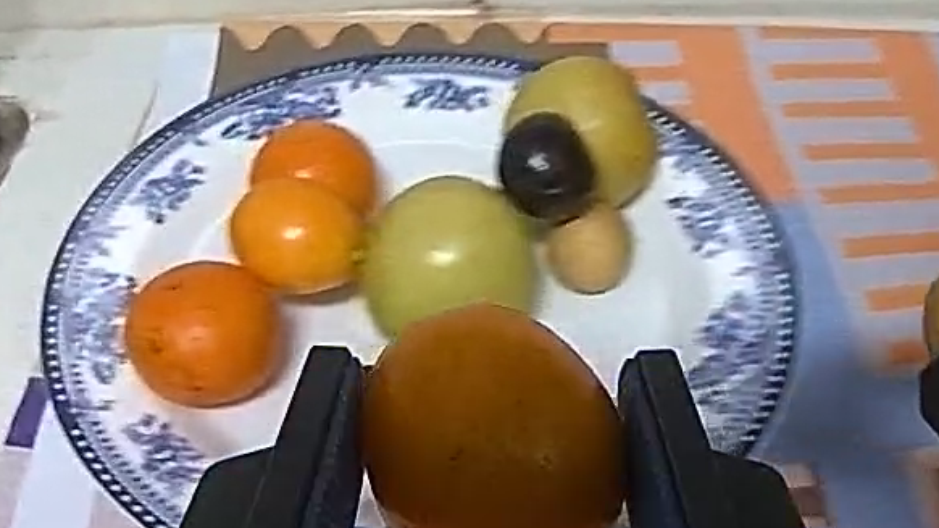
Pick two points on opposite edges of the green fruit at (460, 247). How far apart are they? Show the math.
Physical size ≈ 4.3 cm
Endpoints: (362, 266), (528, 234)
Size in pixels = √((528 - 362)² + (266 - 234)²) = 169 px
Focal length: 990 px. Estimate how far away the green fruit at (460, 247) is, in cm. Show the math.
Distance from the camera = focal length · physical size / size in pixels = 990 · 4.3 / 169 = 25.2 cm
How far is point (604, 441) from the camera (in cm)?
11.0
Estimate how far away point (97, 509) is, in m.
0.224
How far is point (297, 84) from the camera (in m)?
0.353
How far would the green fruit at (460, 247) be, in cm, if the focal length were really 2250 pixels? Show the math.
Distance from the camera = focal length · physical size / size in pixels = 2250 · 4.3 / 169 = 57.2 cm
